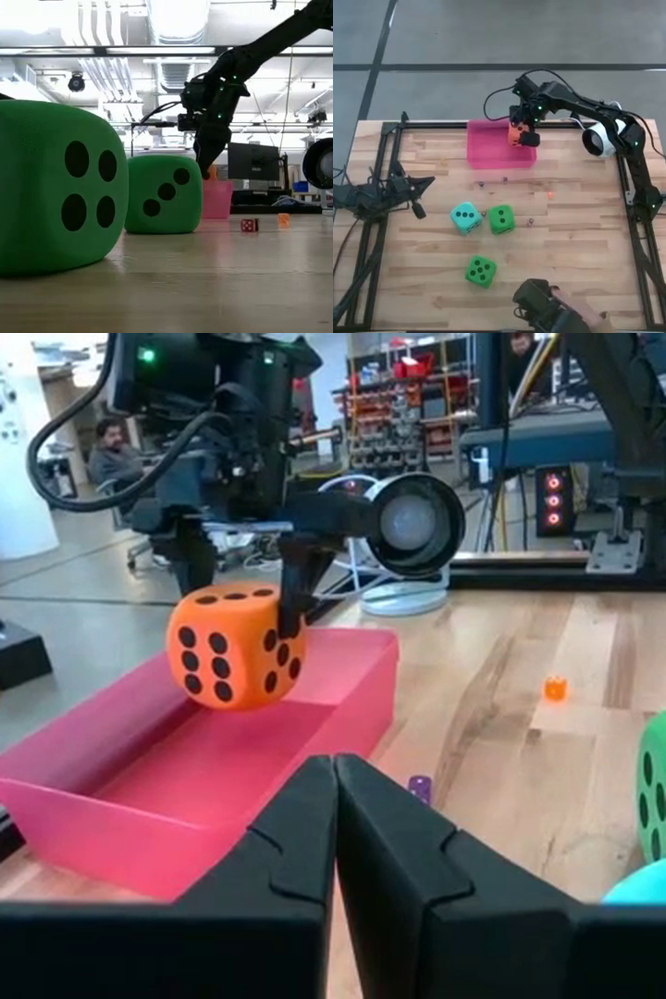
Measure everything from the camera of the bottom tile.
In this image, the orange die at x=233, y=646 sits on the gripper's left.
Along where the gripper points, the separation between its tips and the orange die at x=233, y=646 is 11.5 in.
